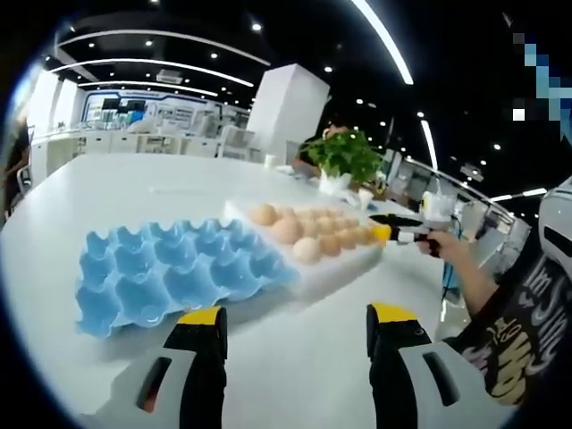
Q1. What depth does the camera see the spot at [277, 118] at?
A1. 3028 millimetres.

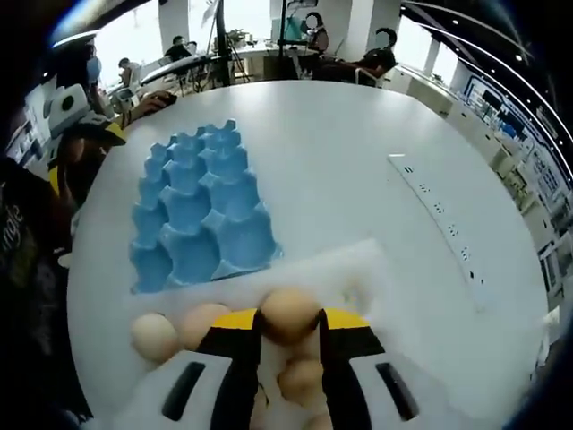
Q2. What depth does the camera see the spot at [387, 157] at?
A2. 288 millimetres.

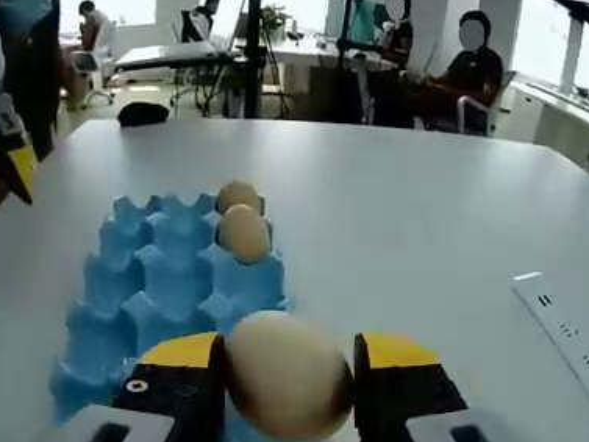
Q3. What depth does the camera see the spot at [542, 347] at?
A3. 211 millimetres.

